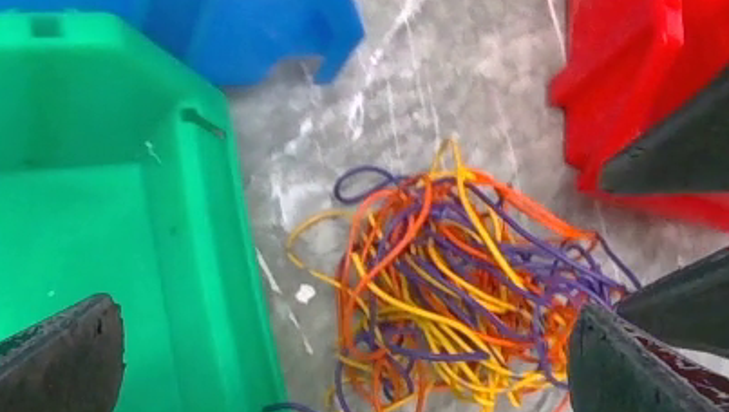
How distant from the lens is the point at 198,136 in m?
0.235

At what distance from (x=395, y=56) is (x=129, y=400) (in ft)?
0.568

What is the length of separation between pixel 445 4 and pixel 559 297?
15.5 centimetres

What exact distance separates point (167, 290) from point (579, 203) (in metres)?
0.181

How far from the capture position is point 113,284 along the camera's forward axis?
0.253m

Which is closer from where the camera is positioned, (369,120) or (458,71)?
(369,120)

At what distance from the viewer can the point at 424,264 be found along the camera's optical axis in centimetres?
26.4

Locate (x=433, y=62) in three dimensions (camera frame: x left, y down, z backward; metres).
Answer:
(-0.030, -0.061, -0.335)

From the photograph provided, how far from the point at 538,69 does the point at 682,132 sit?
0.113 m

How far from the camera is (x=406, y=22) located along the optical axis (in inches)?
13.28

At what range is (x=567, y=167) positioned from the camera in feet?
1.123

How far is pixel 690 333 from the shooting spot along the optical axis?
0.216 meters

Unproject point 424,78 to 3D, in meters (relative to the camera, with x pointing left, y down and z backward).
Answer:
(-0.025, -0.054, -0.331)

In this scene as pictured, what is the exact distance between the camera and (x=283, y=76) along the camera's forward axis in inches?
12.02

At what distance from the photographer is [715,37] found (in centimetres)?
40.9

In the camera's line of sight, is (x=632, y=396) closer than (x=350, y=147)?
Yes

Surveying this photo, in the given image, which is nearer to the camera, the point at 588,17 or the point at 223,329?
the point at 223,329

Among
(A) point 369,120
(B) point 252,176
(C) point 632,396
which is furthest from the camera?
(A) point 369,120

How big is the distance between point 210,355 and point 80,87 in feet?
0.266

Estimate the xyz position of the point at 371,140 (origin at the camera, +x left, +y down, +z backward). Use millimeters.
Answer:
(-3, -26, -310)

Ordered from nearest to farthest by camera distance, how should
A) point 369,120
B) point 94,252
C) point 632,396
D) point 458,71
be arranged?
point 632,396, point 94,252, point 369,120, point 458,71

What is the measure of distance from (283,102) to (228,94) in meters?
0.021

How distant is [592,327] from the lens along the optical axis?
132mm
